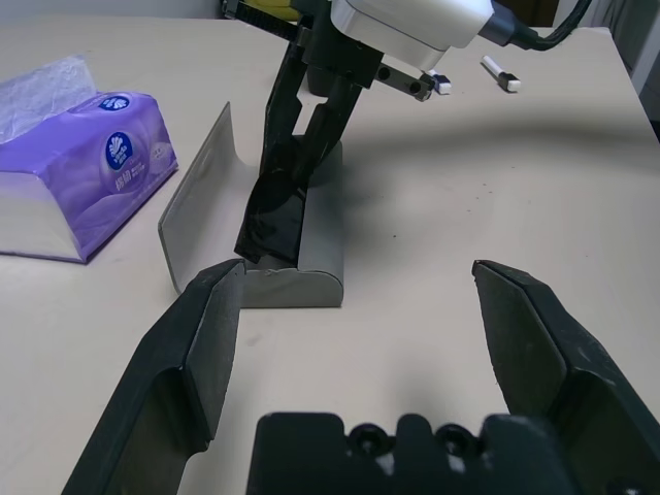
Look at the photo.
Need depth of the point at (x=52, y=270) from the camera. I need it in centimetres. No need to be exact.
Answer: about 25cm
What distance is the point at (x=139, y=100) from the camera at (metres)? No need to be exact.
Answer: about 0.29m
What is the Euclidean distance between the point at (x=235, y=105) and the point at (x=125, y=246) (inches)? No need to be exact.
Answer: about 9in
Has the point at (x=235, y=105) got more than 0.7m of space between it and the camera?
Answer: nope
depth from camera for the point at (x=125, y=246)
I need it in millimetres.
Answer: about 259mm
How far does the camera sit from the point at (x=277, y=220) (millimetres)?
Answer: about 227mm
